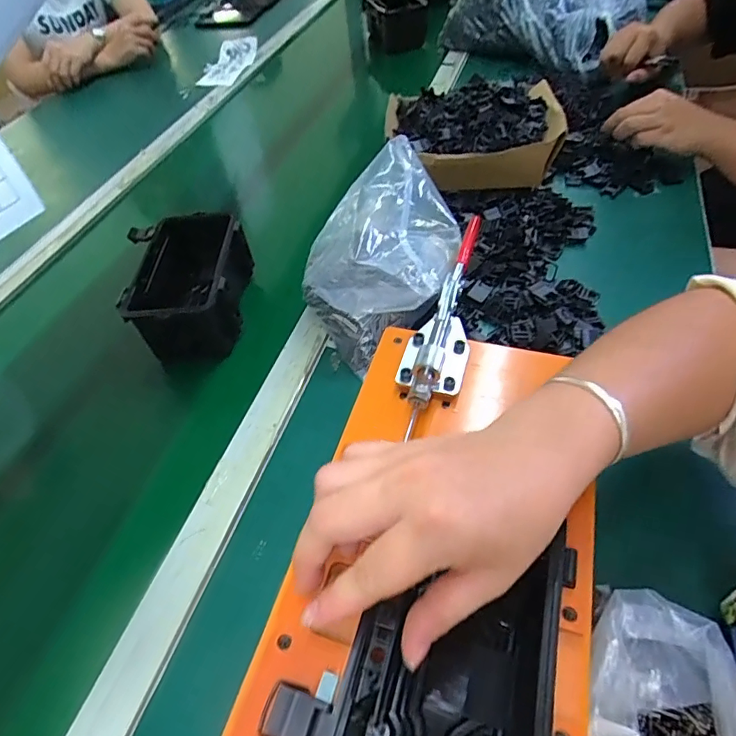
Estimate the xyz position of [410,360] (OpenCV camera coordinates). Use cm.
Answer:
(3.5, -0.6, 41.5)

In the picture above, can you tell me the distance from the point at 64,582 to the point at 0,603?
0.129m

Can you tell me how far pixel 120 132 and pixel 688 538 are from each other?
4.520 ft

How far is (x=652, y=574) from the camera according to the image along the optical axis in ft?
1.301

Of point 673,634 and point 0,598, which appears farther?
point 0,598

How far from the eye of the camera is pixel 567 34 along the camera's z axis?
0.856m

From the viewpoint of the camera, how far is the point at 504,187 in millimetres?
665

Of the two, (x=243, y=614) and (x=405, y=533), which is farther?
(x=243, y=614)

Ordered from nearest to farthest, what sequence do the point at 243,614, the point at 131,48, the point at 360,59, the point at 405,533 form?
1. the point at 405,533
2. the point at 243,614
3. the point at 131,48
4. the point at 360,59

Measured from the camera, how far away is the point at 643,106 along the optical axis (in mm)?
677

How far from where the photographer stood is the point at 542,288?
0.539m

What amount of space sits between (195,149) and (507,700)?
1979 mm

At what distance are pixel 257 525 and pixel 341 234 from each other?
0.294 meters

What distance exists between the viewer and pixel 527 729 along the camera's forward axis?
287 millimetres

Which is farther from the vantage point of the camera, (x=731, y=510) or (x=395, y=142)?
(x=395, y=142)

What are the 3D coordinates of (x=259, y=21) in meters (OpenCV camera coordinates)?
(-0.328, -1.046, 1.502)

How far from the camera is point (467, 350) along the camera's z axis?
403 mm

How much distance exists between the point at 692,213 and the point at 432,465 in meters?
0.653

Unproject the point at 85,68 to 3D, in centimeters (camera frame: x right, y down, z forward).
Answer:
(-60.3, -63.9, 106.2)

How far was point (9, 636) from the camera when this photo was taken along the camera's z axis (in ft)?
3.772

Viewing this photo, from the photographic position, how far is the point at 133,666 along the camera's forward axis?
361 millimetres

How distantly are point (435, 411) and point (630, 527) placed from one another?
19.3 centimetres

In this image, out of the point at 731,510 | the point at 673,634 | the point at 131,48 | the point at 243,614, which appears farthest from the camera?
the point at 131,48
